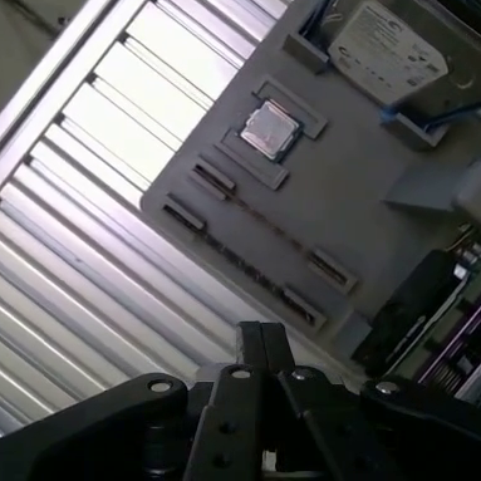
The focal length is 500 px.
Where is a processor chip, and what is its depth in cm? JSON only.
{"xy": [270, 129], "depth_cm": 35.8}
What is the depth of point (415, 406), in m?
0.100
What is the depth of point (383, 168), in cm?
37.0
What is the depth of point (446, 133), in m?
0.371
